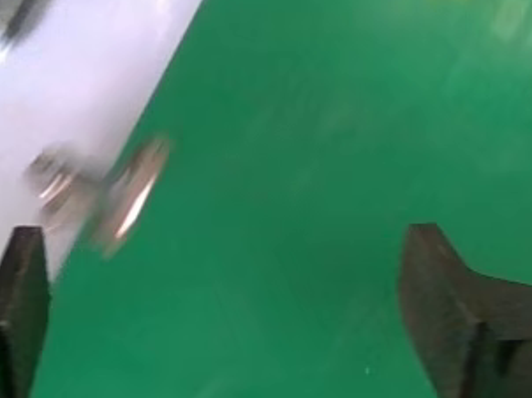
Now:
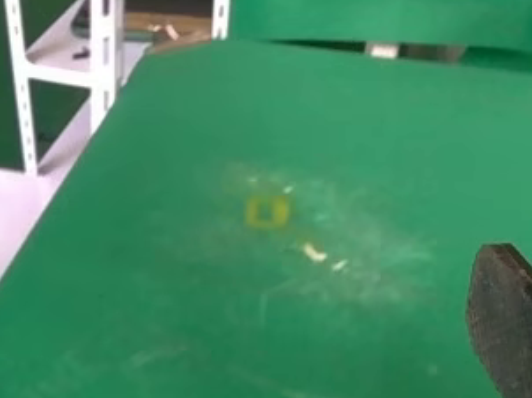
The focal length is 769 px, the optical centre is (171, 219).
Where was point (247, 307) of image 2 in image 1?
[427, 78]
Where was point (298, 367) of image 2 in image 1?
[488, 134]
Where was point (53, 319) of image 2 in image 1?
[226, 95]
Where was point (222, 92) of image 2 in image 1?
out of view
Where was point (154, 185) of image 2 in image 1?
out of view
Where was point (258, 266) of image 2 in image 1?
[434, 40]
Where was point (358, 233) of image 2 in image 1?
out of view
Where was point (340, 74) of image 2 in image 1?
out of view
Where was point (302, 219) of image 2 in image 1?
out of view
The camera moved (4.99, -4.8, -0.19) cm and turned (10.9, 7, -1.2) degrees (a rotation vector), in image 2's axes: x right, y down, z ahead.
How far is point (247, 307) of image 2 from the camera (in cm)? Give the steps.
In image 1: (427, 78)
Lens distortion: small
Corrected for the turn = (427, 78) rotated by (-10.9, -7, 1.2) degrees = (324, 232)
Shift in x = 324 - 247 = 77 px
Pixels from centre = 324 - 171 = 153 px
Depth = (focal length * move right - pixels from centre * move ahead) / shift = (769 * 4.99 - 153 * (-0.19)) / 77 = (3837.31 - (-29.07)) / 77 = 3866.38 / 77 = 50.2 cm
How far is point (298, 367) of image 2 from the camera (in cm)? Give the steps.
In image 1: (488, 134)
Lens distortion: small
Corrected for the turn = (488, 134) rotated by (-10.9, -7, 1.2) degrees = (382, 287)
Shift in x = 382 - 298 = 84 px
Pixels from centre = 382 - 171 = 211 px
Depth = (focal length * move right - pixels from centre * move ahead) / shift = (769 * 4.99 - 211 * (-0.19)) / 84 = (3837.31 - (-40.09)) / 84 = 3877.4 / 84 = 46.2 cm
